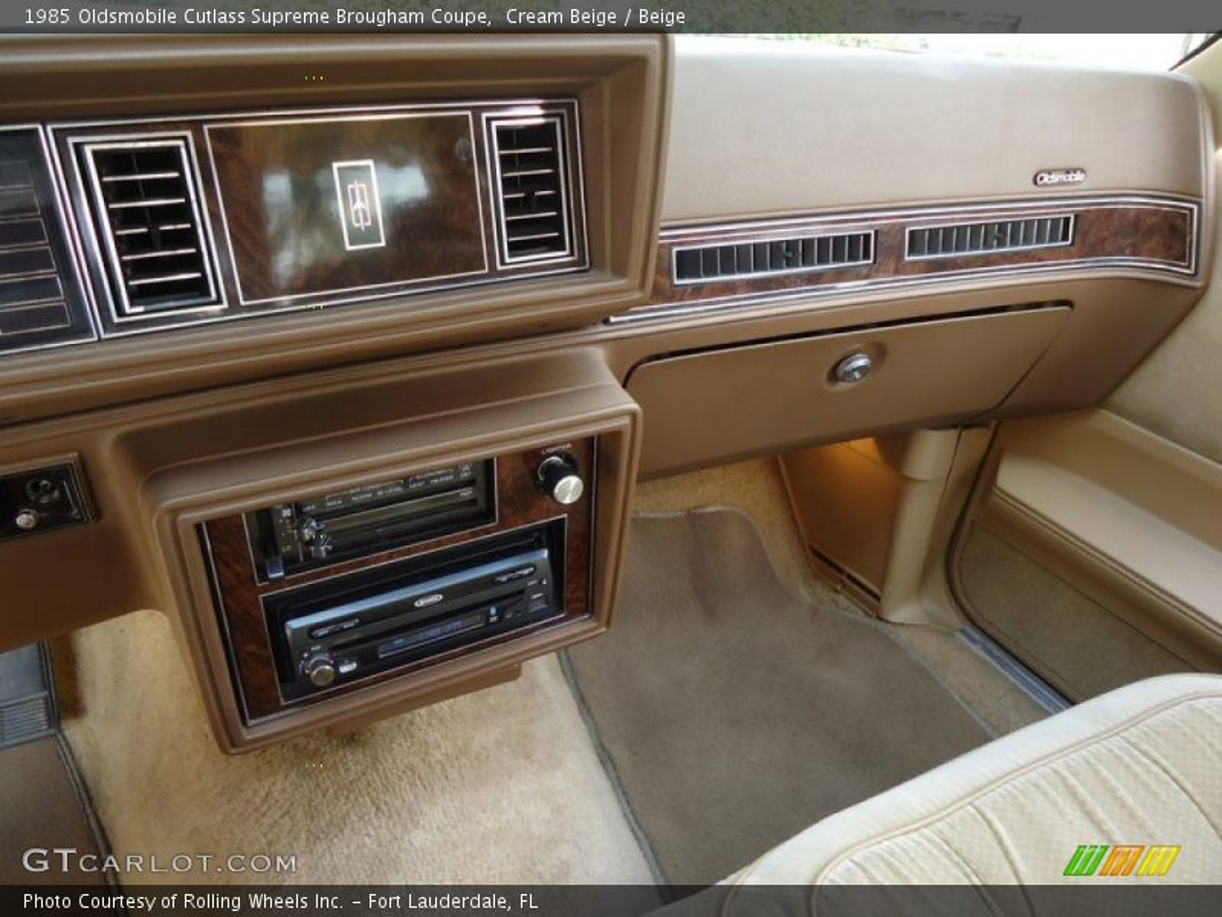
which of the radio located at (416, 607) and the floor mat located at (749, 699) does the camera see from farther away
the floor mat
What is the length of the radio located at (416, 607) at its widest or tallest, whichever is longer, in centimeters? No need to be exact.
21cm
